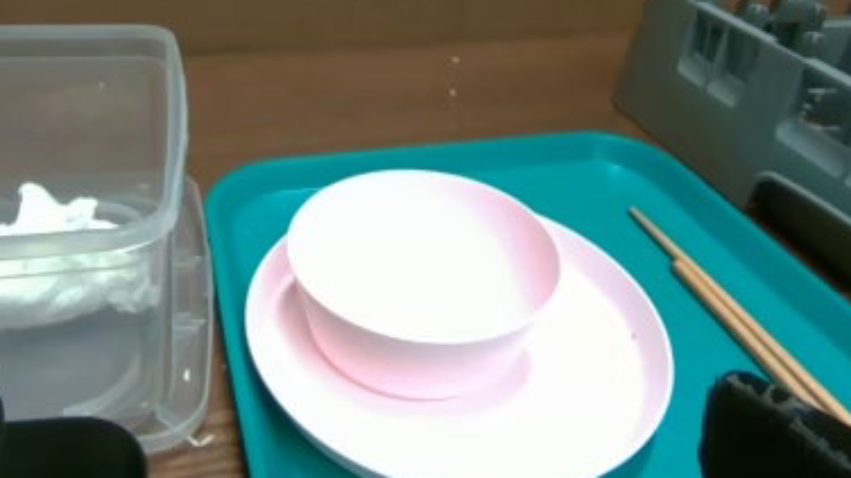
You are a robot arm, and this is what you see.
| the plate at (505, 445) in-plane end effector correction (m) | right: 0.06 and down: 0.16 |
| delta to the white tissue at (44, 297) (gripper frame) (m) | left: 0.10, down: 0.08 and forward: 0.12 |
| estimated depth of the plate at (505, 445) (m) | 0.29 |
